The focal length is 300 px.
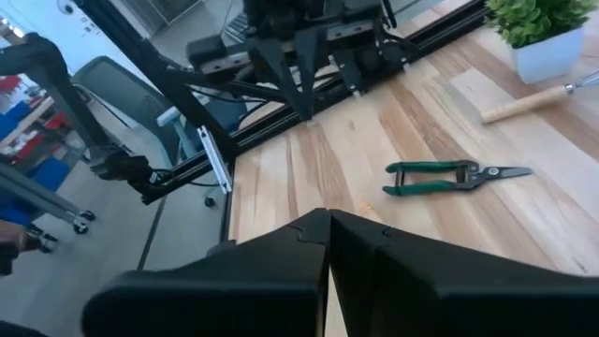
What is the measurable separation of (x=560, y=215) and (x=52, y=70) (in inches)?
32.45

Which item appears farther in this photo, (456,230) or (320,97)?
(320,97)

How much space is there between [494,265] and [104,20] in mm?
629

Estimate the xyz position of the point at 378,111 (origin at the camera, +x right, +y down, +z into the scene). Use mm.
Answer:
(143, -106, 554)

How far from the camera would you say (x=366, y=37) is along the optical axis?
1.005 ft

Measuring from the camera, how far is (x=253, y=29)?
281mm

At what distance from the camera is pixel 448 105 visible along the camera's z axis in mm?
477

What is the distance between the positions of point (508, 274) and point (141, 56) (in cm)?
62.4

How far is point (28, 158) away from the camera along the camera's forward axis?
2.80 meters

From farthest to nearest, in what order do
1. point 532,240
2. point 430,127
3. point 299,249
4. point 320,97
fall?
point 320,97, point 430,127, point 532,240, point 299,249

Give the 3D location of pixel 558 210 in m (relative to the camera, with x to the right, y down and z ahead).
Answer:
(0.263, 0.041, 0.307)

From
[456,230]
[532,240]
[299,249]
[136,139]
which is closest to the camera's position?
[299,249]

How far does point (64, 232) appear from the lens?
10.019 feet

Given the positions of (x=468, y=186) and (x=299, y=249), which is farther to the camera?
(x=468, y=186)

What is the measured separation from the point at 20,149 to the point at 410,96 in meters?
3.55

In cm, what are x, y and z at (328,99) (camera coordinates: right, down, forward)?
(6.1, -14.8, 64.0)

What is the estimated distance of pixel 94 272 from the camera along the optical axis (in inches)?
89.88

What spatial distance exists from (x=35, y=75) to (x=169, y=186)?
1.110 feet

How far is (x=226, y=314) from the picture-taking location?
0.04 meters

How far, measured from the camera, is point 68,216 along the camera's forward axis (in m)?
2.74

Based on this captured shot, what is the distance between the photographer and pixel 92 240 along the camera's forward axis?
266.4cm

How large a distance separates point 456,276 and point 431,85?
1.796ft

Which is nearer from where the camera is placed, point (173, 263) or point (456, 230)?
point (456, 230)
